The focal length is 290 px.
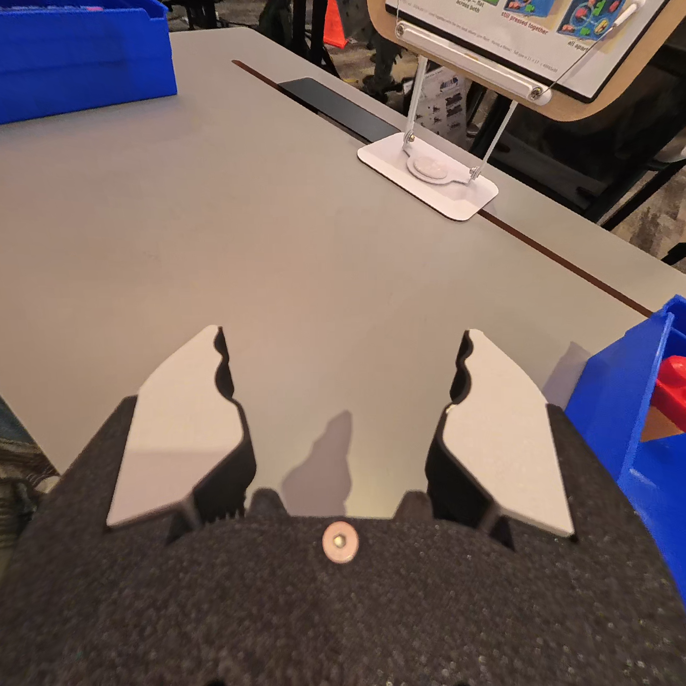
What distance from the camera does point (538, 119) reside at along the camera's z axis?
93.9 centimetres

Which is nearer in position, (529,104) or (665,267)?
(529,104)

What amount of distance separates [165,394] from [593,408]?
1.057 feet

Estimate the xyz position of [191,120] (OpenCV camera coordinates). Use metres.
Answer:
(-0.242, -0.356, 0.460)

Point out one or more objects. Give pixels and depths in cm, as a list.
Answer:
- picture board [520, 48]: 32.9 cm
- blue bin [627, 427]: 19.2 cm
- bare grey table [259, 223]: 36.8 cm
- white stand [430, 178]: 48.5 cm
- red block [671, 389]: 26.2 cm

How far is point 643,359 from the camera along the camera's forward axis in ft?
0.771

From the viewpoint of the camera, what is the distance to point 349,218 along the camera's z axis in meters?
0.405

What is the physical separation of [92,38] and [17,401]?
0.474 metres

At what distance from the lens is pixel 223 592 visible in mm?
43

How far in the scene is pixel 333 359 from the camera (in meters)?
0.288

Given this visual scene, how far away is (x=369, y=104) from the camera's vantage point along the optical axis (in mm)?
613

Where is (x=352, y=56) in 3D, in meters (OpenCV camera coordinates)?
(0.100, -2.907, 2.922)

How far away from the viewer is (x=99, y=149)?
0.387 meters

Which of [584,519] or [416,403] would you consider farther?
[416,403]

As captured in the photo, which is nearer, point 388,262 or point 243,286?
point 243,286

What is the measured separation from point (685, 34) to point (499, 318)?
0.911m

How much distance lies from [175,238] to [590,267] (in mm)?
588

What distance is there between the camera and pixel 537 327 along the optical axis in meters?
0.360
